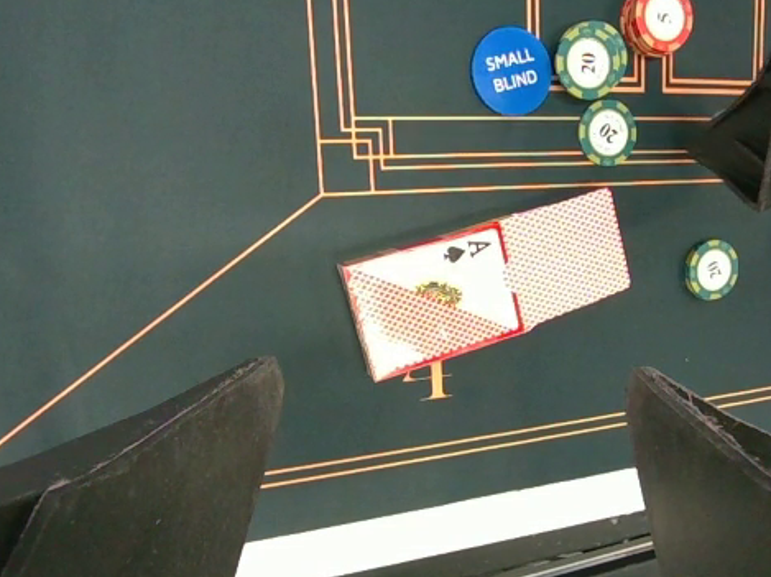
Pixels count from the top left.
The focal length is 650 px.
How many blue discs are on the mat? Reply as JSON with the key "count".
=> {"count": 1}
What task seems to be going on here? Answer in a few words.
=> Handling a deck of playing cards
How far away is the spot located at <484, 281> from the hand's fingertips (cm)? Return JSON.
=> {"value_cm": 21.2}
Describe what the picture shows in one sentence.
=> A box of playing cards with red-patterned cards sticking out of one end lies on a dark green poker mat, near some poker chips and a blue small blind button, with dark gripper fingers at the edges.
